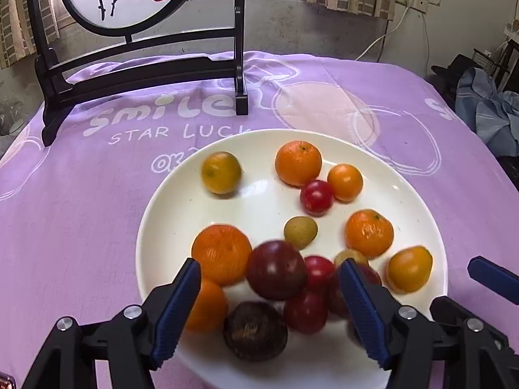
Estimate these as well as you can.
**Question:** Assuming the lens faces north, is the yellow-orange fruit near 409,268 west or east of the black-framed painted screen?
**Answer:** east

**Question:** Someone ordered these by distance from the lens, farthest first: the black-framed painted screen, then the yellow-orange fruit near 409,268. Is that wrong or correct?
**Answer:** correct

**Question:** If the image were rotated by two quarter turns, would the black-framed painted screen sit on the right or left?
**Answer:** right

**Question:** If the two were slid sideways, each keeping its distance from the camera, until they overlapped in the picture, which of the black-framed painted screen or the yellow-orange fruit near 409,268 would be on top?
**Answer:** the yellow-orange fruit

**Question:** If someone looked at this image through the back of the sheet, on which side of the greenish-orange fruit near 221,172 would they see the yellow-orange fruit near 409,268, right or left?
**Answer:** left

